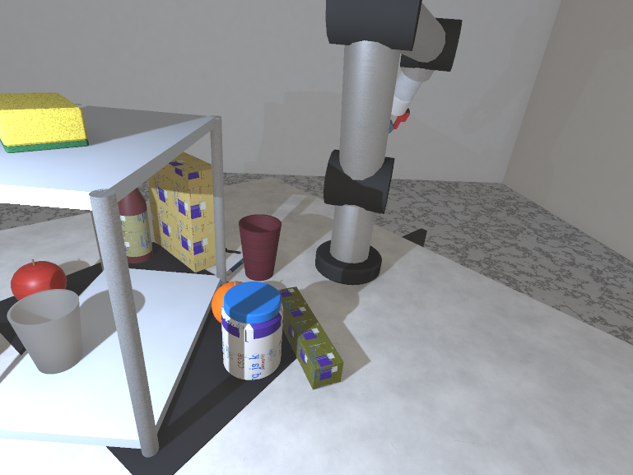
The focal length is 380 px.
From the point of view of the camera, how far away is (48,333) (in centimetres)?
44.0

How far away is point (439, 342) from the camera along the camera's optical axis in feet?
2.016

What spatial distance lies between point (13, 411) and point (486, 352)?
2.104 feet

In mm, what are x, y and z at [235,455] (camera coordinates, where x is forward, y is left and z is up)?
(421, 90, -244)

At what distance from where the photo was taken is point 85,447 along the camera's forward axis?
414mm

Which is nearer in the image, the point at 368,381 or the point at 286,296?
the point at 368,381

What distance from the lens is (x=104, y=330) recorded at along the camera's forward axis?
0.551m

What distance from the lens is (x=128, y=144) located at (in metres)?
0.398

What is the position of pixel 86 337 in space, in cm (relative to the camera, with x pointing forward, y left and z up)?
(53.6, 32.8, -14.3)

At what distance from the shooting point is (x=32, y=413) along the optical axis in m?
0.426

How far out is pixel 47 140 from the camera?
0.355 m

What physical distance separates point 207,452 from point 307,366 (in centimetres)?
15.8

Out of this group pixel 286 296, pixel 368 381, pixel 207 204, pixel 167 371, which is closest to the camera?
pixel 167 371

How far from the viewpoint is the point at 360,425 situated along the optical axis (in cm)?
46.9

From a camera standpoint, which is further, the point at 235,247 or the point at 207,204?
the point at 235,247

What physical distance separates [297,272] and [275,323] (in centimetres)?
28.8

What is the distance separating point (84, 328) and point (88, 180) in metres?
0.349
